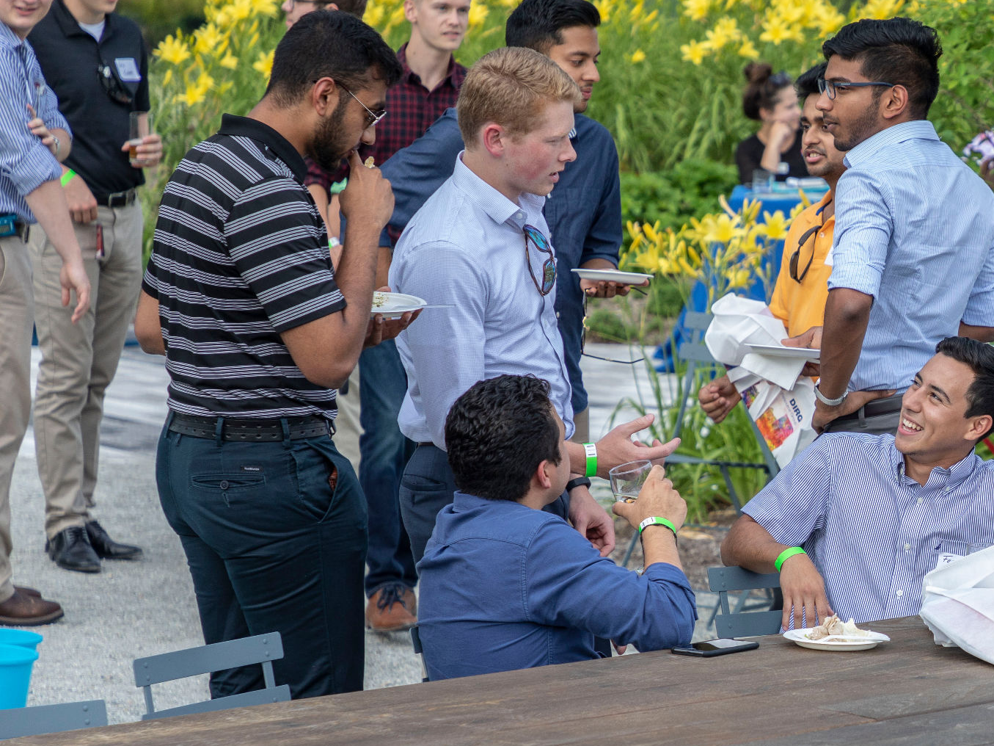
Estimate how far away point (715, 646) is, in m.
6.73
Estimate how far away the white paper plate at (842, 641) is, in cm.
676.2
